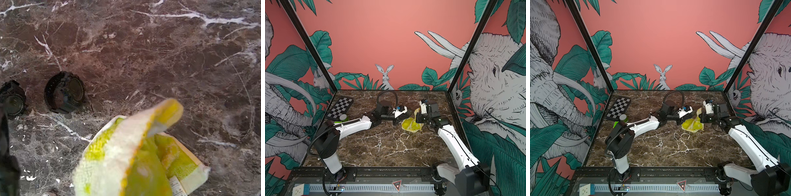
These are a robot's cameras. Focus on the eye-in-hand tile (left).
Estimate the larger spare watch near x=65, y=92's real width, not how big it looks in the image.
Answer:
79 mm
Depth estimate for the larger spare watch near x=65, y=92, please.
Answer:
302 mm
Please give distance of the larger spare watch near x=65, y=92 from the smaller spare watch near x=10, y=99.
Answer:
124 mm
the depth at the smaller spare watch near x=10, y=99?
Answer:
346 mm
